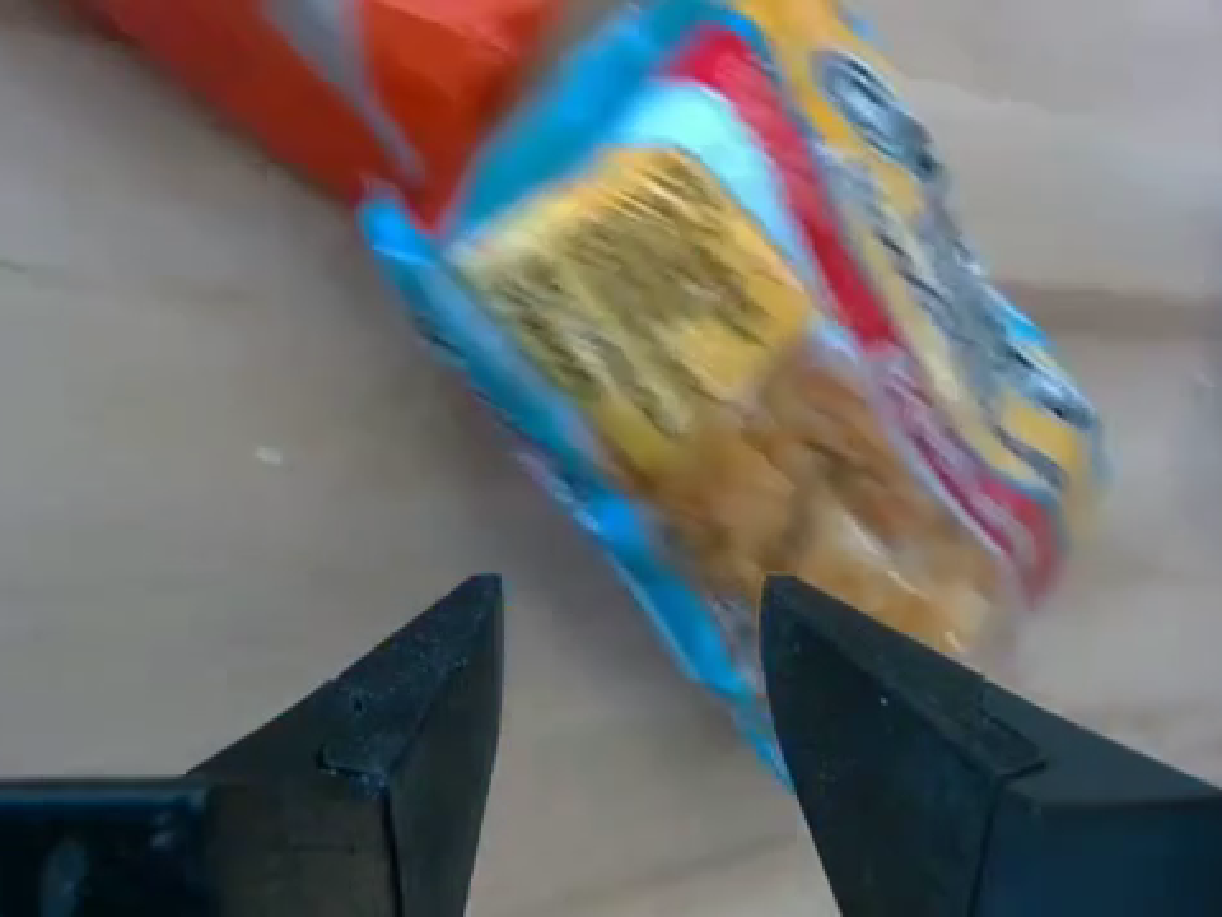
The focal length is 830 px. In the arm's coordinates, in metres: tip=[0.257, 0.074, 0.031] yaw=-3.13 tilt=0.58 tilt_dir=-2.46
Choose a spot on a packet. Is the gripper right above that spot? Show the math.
Packet: pixel (759, 383)
Spot straight below the gripper: (515, 575)
Error right in the image ~ 0.013 m
Error up in the image ~ 0.030 m
Image right, in the arm's axes = (cos(yaw), sin(yaw)) = (cos(-3.13), sin(-3.13)) = (-1.000, -0.012)
Image up, in the arm's axes = (-sin(yaw), cos(yaw)) = (0.012, -1.000)
Move = error right * image right + error up * image up = 0.013 * (-1.000, -0.012) + 0.030 * (0.012, -1.000) = (-0.013, -0.030) m
Target = tip + move = (0.257, 0.074) + (-0.013, -0.030) = (0.244, 0.044) m
Distance to move = sqrt((-0.013)**2 + (-0.030)**2) = 0.033 m
Lined up (within 0.02 m)? 0.033 >= 0.02, so no
